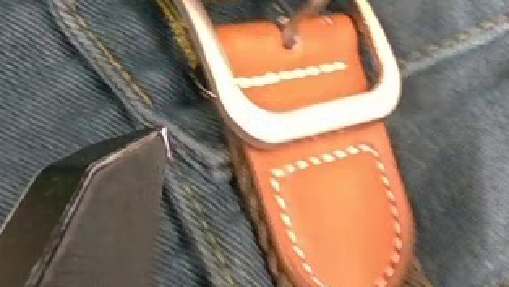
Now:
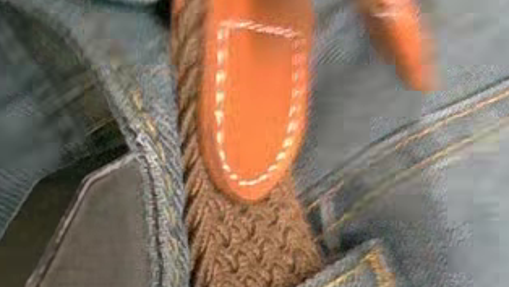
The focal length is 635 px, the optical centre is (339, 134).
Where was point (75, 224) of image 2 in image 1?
on the gripper
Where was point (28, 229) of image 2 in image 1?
on the gripper
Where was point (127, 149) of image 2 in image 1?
on the gripper
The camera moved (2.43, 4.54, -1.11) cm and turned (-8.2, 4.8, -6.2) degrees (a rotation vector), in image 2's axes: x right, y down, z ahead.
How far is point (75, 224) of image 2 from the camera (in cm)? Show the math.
Same point in image 1: it moves with the camera, so can't triangulate
Depth: about 7.1 cm
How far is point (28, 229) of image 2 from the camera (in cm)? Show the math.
Same point in image 1: it moves with the camera, so can't triangulate
Depth: about 7.0 cm
